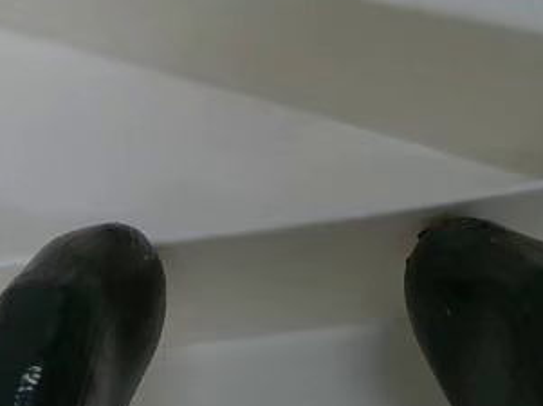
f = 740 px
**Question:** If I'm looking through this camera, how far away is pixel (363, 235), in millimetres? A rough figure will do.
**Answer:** 100

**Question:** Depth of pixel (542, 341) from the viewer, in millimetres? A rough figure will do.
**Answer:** 69

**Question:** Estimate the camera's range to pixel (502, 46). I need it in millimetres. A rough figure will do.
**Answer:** 113

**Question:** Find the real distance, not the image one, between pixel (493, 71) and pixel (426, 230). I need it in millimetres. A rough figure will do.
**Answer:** 34

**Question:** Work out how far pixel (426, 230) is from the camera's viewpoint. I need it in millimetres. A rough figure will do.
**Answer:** 95

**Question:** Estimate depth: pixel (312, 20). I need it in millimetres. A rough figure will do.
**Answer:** 129

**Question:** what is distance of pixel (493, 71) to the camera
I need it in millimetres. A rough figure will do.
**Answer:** 115

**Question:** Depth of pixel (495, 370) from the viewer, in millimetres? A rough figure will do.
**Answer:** 77

